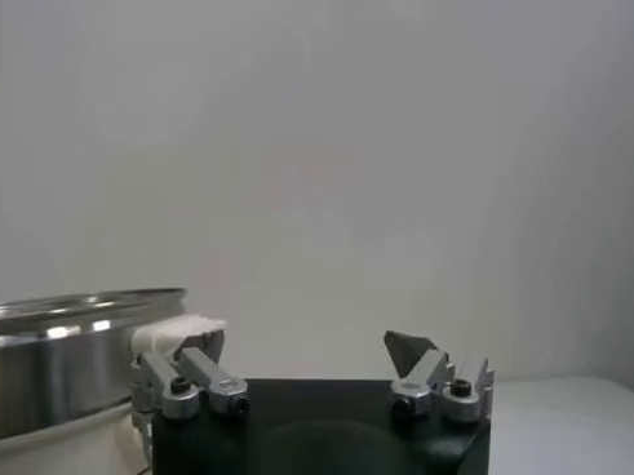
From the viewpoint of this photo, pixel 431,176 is 70.0 cm away.
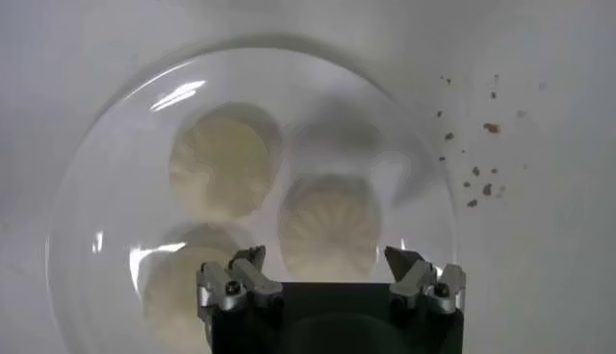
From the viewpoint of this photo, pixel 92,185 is 23.7 cm away.
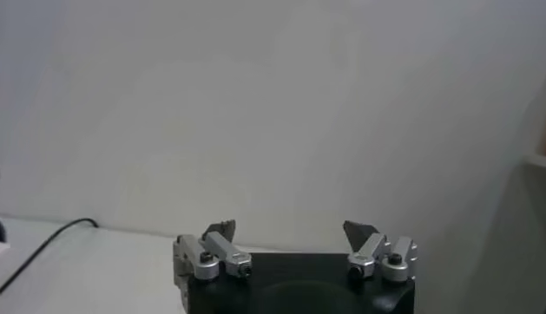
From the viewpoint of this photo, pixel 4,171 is 61.8 cm away.
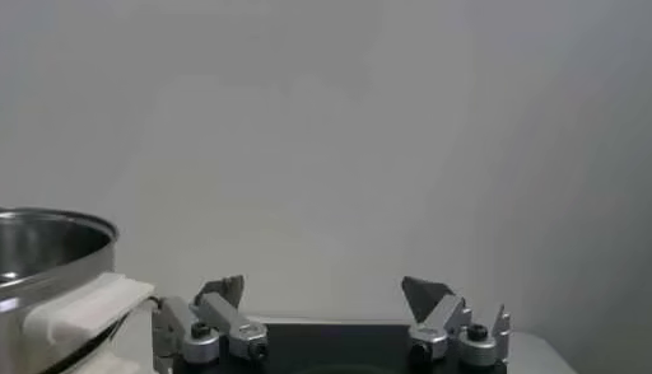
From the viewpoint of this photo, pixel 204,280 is 70.9 cm away.
